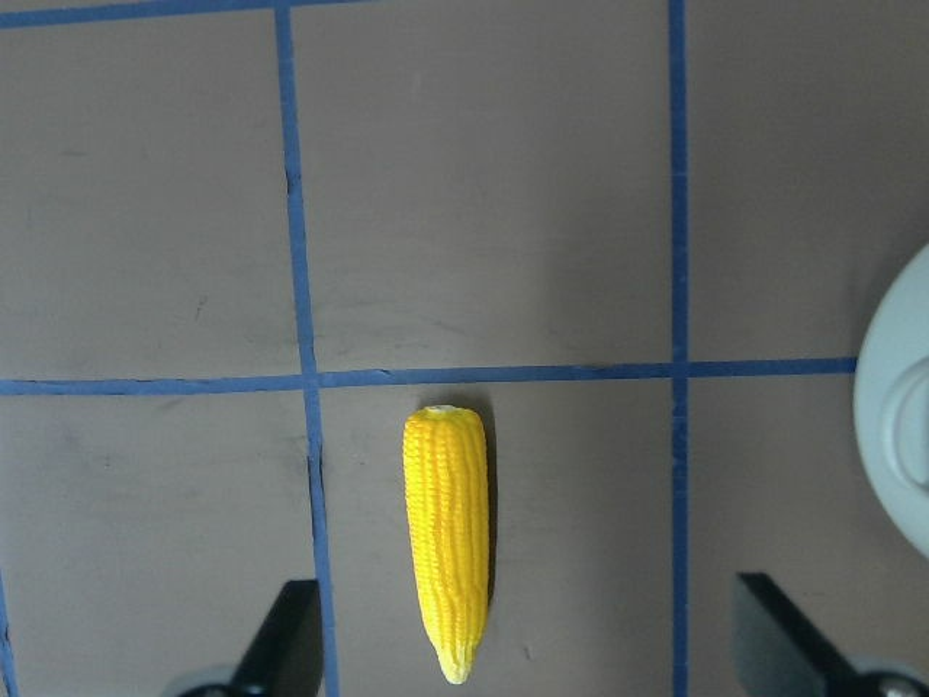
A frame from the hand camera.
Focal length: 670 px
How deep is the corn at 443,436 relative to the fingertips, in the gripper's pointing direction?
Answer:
Roughly 9.3 inches.
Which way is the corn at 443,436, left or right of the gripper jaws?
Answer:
I'm going with left.
